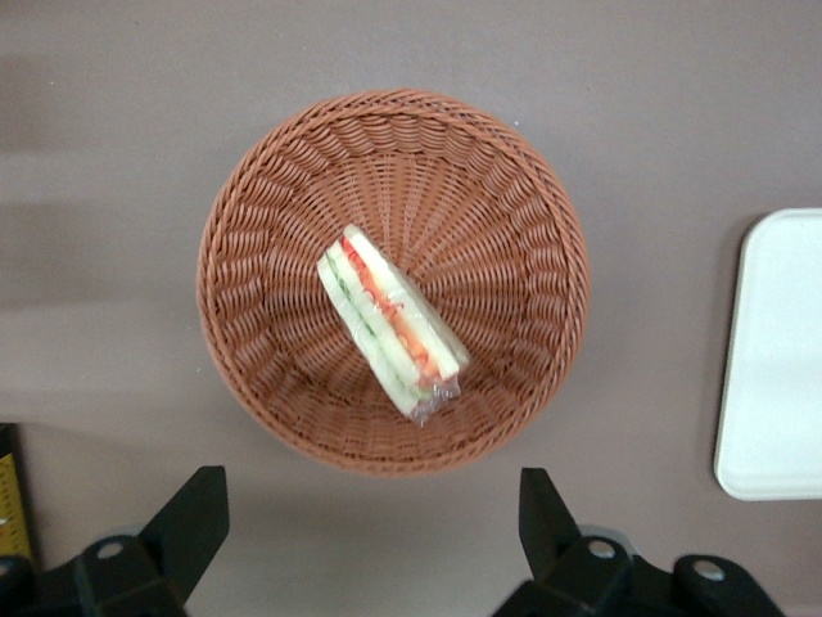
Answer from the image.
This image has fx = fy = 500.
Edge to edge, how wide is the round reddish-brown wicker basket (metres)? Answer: ~0.288 m
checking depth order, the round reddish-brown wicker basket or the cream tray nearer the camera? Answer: the round reddish-brown wicker basket
